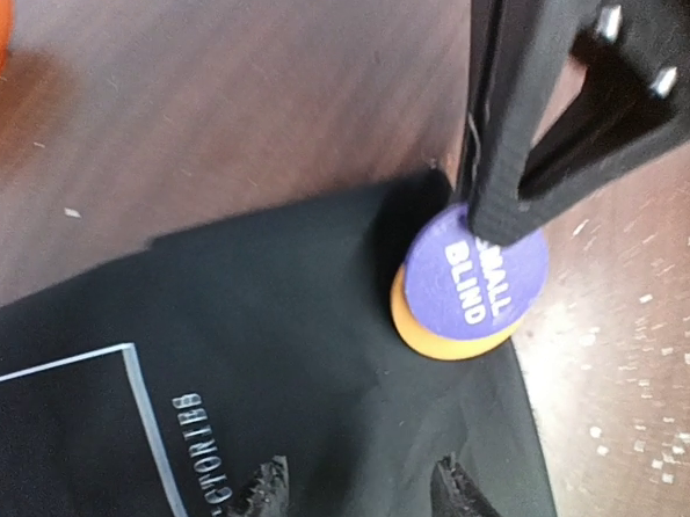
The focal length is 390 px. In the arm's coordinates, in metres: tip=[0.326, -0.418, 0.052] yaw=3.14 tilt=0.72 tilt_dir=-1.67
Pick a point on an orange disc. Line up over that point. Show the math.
Orange disc: pixel (426, 342)
Going straight down, the gripper lands at: (352, 458)
Error right in the image ~ 0.023 m
Error up in the image ~ 0.039 m
Image right, in the arm's axes = (cos(yaw), sin(yaw)) = (cos(3.14), sin(3.14)) = (-1.000, 0.002)
Image up, in the arm's axes = (-sin(yaw), cos(yaw)) = (-0.002, -1.000)
Move = error right * image right + error up * image up = 0.023 * (-1.000, 0.002) + 0.039 * (-0.002, -1.000) = (-0.023, -0.039) m
Goal = tip + move = (0.326, -0.418) + (-0.023, -0.039) = (0.303, -0.457) m
Length of the move = sqrt((-0.023)**2 + (-0.039)**2) = 0.045 m
Lined up before the move (within 0.02 m)? 0.045 >= 0.02, so no
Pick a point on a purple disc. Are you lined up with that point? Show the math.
Purple disc: pixel (469, 288)
Going straight down, the gripper lands at: (352, 458)
Error right in the image ~ 0.031 m
Error up in the image ~ 0.051 m
Image right, in the arm's axes = (cos(yaw), sin(yaw)) = (cos(3.14), sin(3.14)) = (-1.000, 0.002)
Image up, in the arm's axes = (-sin(yaw), cos(yaw)) = (-0.002, -1.000)
Move = error right * image right + error up * image up = 0.031 * (-1.000, 0.002) + 0.051 * (-0.002, -1.000) = (-0.031, -0.051) m
Goal = tip + move = (0.326, -0.418) + (-0.031, -0.051) = (0.295, -0.469) m
Length of the move = sqrt((-0.031)**2 + (-0.051)**2) = 0.060 m
Lined up (within 0.02 m)? 0.060 >= 0.02, so no
